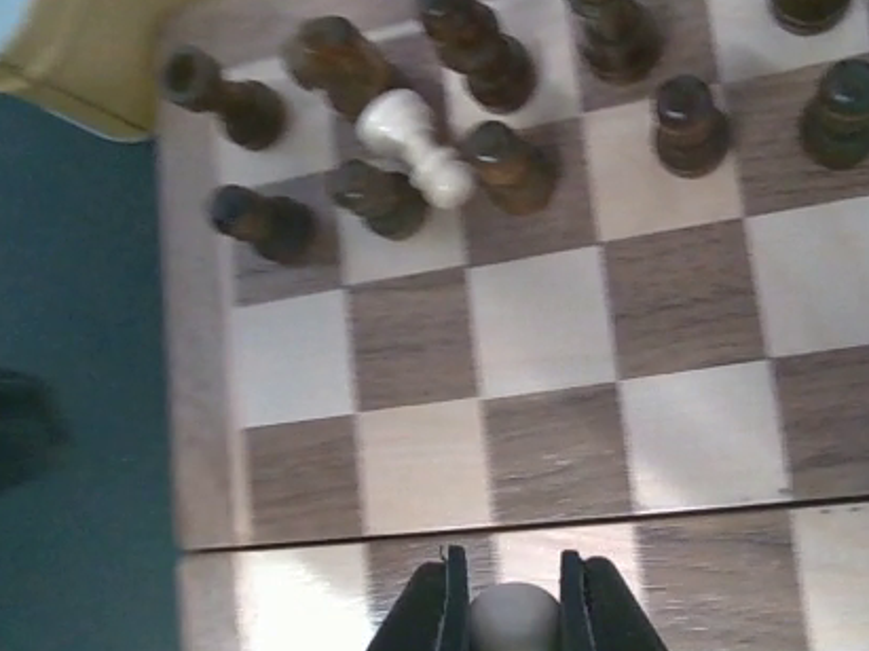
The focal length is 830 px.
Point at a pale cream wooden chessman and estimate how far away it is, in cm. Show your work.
Location: (396, 125)
Edge pixels: (374, 102), (468, 196)
Size in the image = √((468 - 374)² + (196 - 102)²) = 133 px
True size ≈ 3.0 cm
Depth = focal length × true size / size in the image = 830 × 3.0 / 133 = 18.7 cm
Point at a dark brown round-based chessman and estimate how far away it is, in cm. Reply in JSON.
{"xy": [692, 125], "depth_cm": 15.2}
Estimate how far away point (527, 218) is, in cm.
18.5
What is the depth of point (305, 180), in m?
0.204
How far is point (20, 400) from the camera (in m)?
0.118
